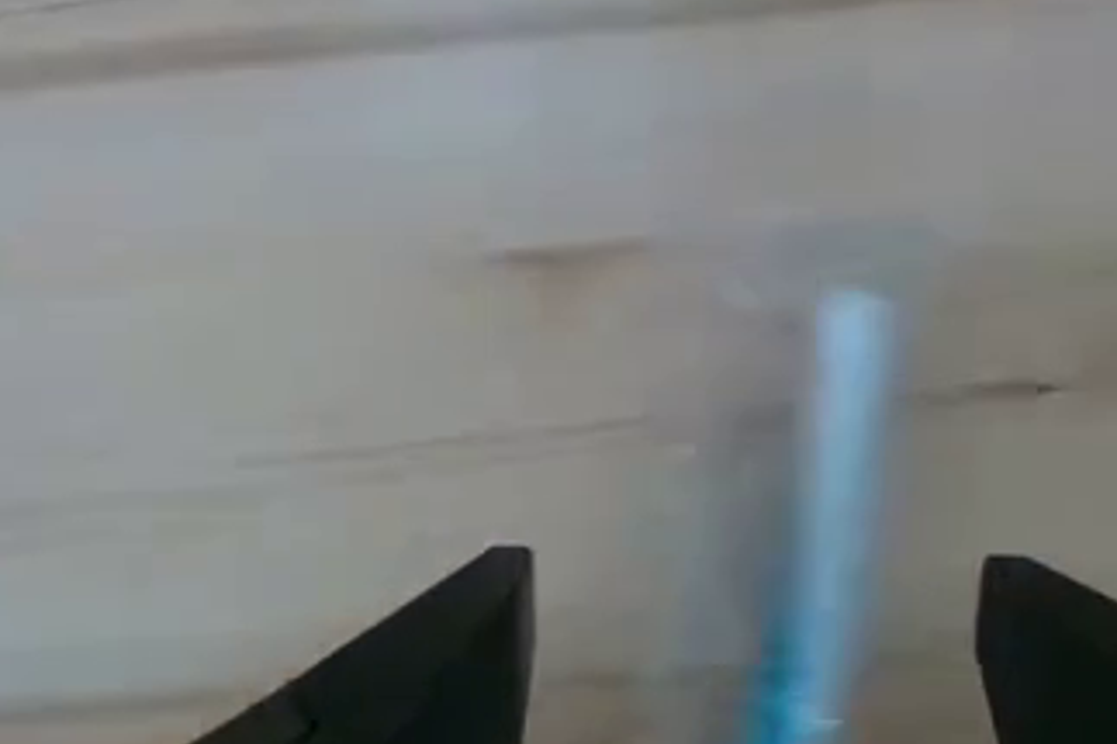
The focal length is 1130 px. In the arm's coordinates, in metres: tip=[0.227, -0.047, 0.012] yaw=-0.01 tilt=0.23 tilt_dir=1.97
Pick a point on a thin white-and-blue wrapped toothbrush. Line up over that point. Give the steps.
Thin white-and-blue wrapped toothbrush: pixel (797, 583)
Where the gripper would land: (762, 526)
Error right in the image ≈ 0.005 m
Error up in the image ≈ -0.007 m
Image right, in the arm's axes = (cos(yaw), sin(yaw)) = (cos(-0.01), sin(-0.01)) = (1.000, -0.010)
Image up, in the arm's axes = (-sin(yaw), cos(yaw)) = (0.010, 1.000)
Move = error right × image right + error up × image up = 0.005 × (1.000, -0.010) + (-0.007) × (0.010, 1.000) = (0.005, -0.007) m
Target = tip + move = (0.227, -0.047) + (0.005, -0.007) = (0.232, -0.054) m
Distance to move = √(0.005² + (-0.007)²) = 0.009 m
Already lined up (within 0.02 m)? 0.009 < 0.02, so yes
